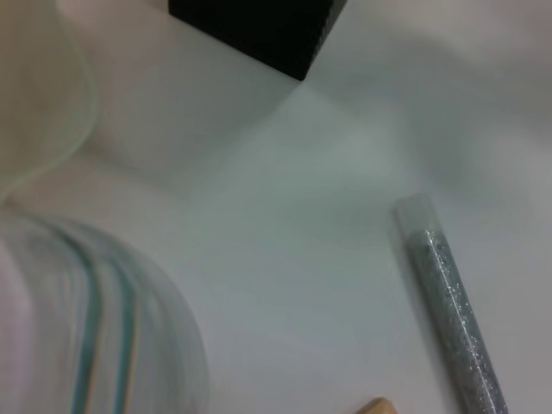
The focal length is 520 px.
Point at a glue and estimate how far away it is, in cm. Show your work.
Pixel: (448, 310)
Opposite edges: (428, 316), (468, 301)
Size in pixels = sqrt((468 - 428)^2 + (316 - 301)^2) = 43 px
True size: about 1.6 cm
Depth = focal length * true size / size in pixels = 520 * 1.6 / 43 = 19.3 cm
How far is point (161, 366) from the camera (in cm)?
19.0
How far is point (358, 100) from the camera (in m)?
0.24
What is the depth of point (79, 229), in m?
0.20
